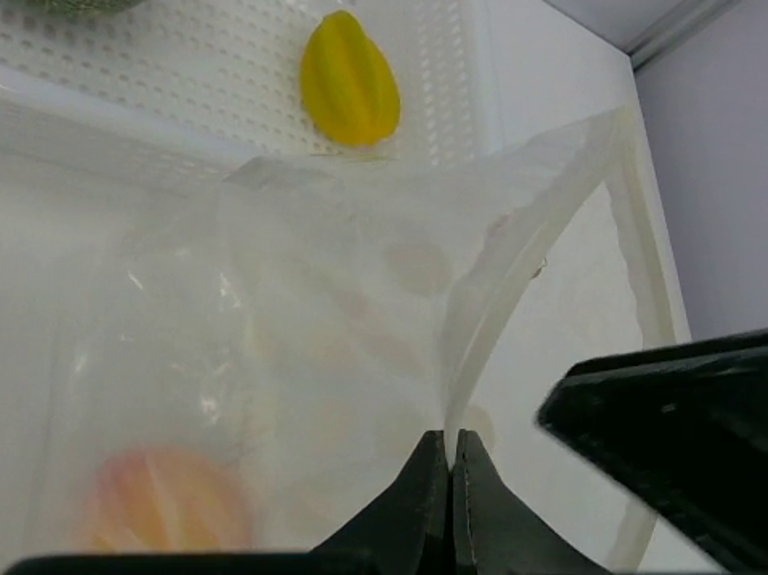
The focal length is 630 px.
To fit around the yellow fruit at pixel (347, 84), the fingers should spread 6.5 cm.
